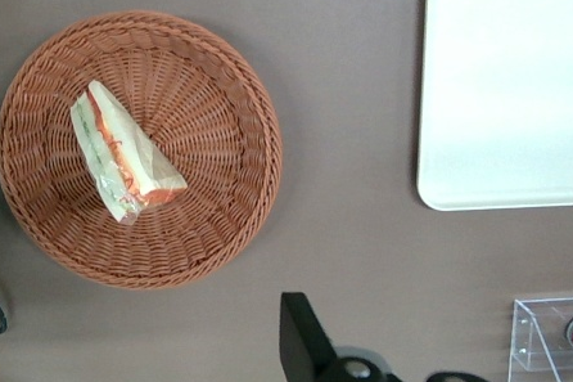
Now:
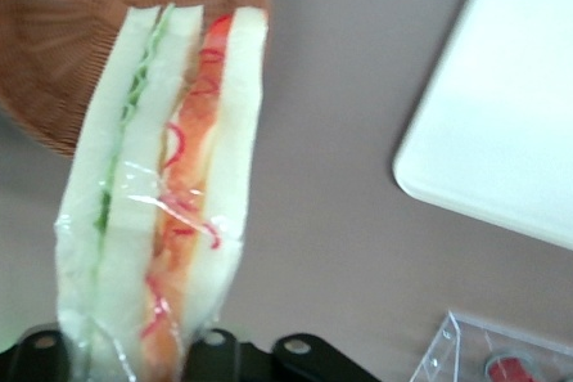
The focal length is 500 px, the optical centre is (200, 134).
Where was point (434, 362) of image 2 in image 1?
[522, 349]
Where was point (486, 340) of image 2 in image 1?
[555, 311]
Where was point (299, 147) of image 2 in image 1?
[332, 203]
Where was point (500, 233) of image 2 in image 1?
[527, 213]
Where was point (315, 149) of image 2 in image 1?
[346, 201]
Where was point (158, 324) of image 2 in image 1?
moved
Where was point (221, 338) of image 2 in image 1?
on the gripper
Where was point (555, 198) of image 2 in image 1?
[558, 168]
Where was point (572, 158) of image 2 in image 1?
[556, 131]
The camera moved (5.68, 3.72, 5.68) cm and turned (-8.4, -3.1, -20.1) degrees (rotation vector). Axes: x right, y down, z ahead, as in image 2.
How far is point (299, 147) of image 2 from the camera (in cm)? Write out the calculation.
In image 1: (332, 203)
Lens distortion: small
Corrected for the turn = (332, 203) rotated by (8.4, 3.1, 20.1) degrees = (339, 177)
Parallax in x = 339 − 299 = 40 px
Pixels from centre = 339 − 200 = 139 px
Depth = (focal length × move right − pixels from centre × move ahead) ÷ parallax = (500 × 5.68 − 139 × 5.68) ÷ 40 = (2840 − 789.52) ÷ 40 = 2050.48 ÷ 40 = 51.3 cm
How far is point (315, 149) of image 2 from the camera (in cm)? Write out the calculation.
In image 1: (346, 201)
Lens distortion: small
Corrected for the turn = (346, 201) rotated by (8.4, 3.1, 20.1) degrees = (353, 180)
Parallax in x = 353 − 315 = 38 px
Pixels from centre = 353 − 200 = 153 px
Depth = (focal length × move right − pixels from centre × move ahead) ÷ parallax = (500 × 5.68 − 153 × 5.68) ÷ 38 = (2840 − 869.04) ÷ 38 = 1970.96 ÷ 38 = 51.9 cm
